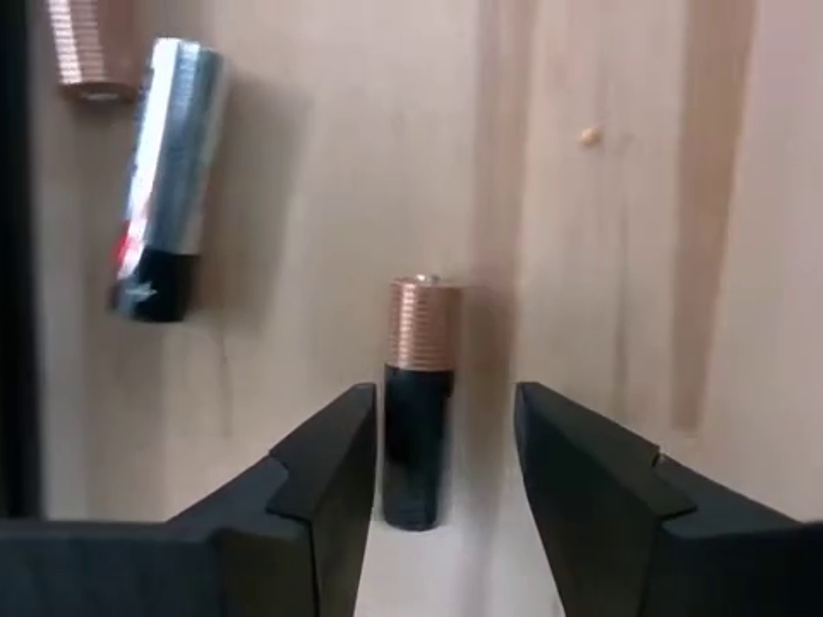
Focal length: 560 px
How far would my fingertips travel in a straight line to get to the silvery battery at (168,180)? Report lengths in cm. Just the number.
6.7
